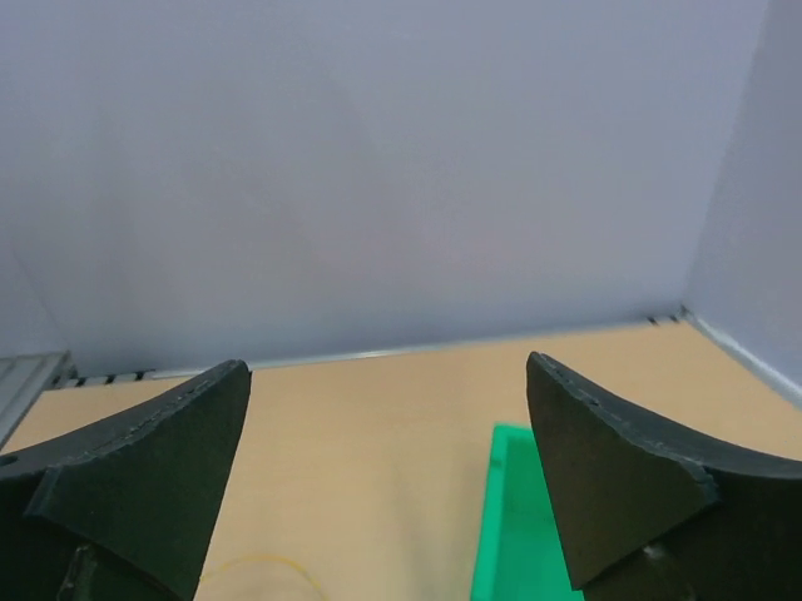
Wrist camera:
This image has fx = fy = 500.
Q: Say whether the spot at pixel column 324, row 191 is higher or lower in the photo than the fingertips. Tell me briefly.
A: The spot at pixel column 324, row 191 is higher in the photo.
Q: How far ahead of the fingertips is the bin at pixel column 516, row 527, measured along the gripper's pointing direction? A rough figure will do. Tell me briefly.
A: Something like 0.02 m.
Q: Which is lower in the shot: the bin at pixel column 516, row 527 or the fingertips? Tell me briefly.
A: The bin at pixel column 516, row 527 is lower in the shot.
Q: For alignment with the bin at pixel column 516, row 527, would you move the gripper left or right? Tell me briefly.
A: Going by the photo, right.
